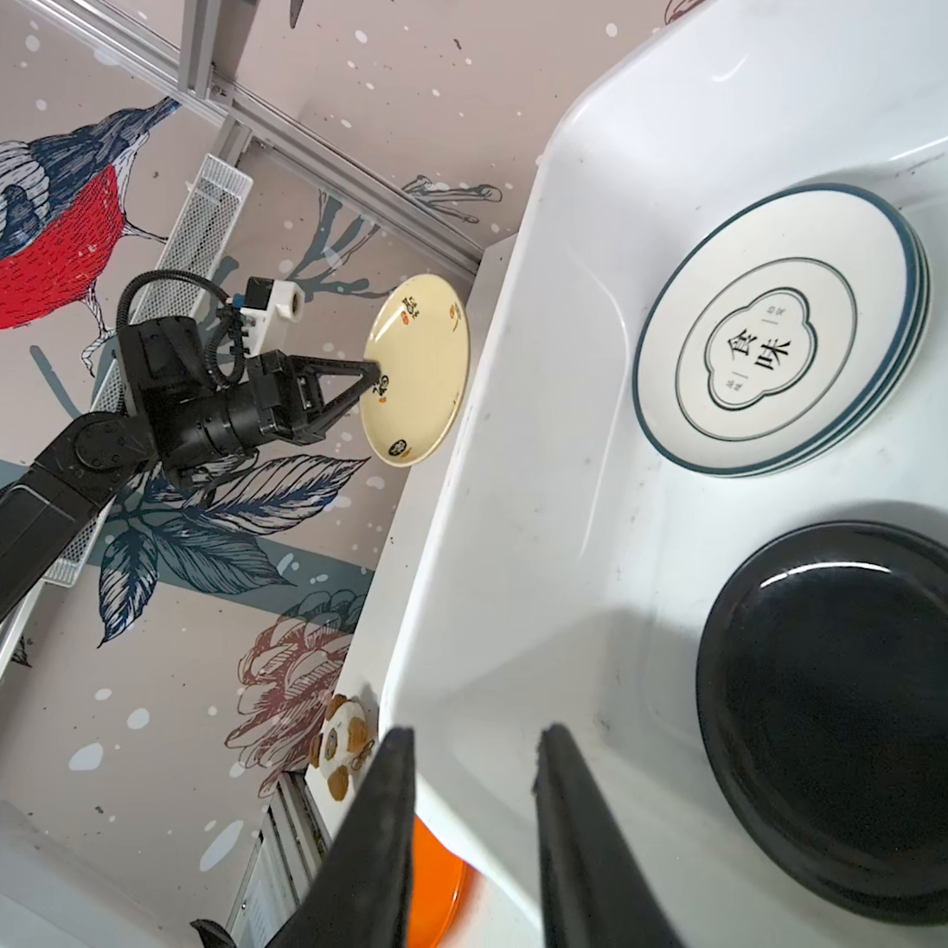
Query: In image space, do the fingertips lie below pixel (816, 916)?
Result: nope
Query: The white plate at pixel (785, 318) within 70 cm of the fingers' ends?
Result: yep
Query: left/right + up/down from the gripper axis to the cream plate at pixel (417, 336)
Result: left: 4.5 cm, down: 8.1 cm
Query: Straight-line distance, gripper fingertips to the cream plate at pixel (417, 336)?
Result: about 43.4 cm
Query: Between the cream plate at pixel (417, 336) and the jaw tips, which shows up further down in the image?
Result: the jaw tips
